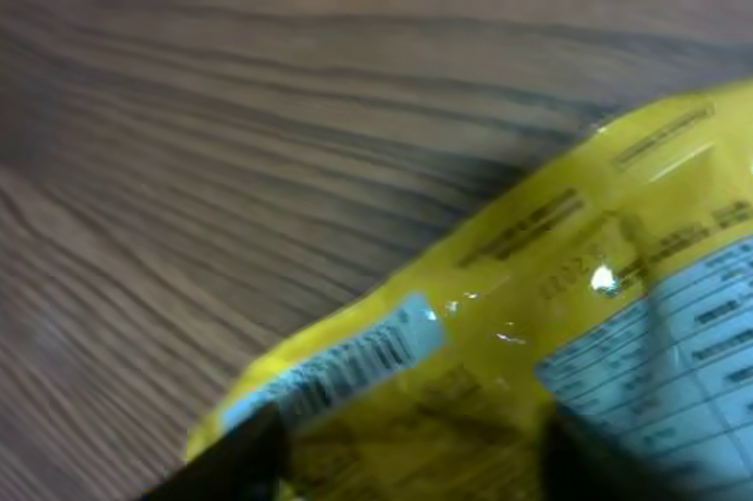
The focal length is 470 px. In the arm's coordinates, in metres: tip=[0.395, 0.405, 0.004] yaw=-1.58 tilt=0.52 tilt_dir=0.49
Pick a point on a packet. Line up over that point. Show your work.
Packet: pixel (645, 297)
Spot straight below the gripper: (412, 428)
Error right in the image ≈ 0.043 m
Error up in the image ≈ 0.027 m
Image right, in the arm's axes = (cos(yaw), sin(yaw)) = (cos(-1.58), sin(-1.58)) = (-0.009, -1.000)
Image up, in the arm's axes = (-sin(yaw), cos(yaw)) = (1.000, -0.009)
Move = error right × image right + error up × image up = 0.043 × (-0.009, -1.000) + 0.027 × (1.000, -0.009) = (0.027, -0.043) m
Target = tip + move = (0.395, 0.405) + (0.027, -0.043) = (0.422, 0.362) m
Distance to move = √(0.027² + (-0.043)²) = 0.051 m
Already lined up (within 0.02 m)? 0.051 ≥ 0.02, so no
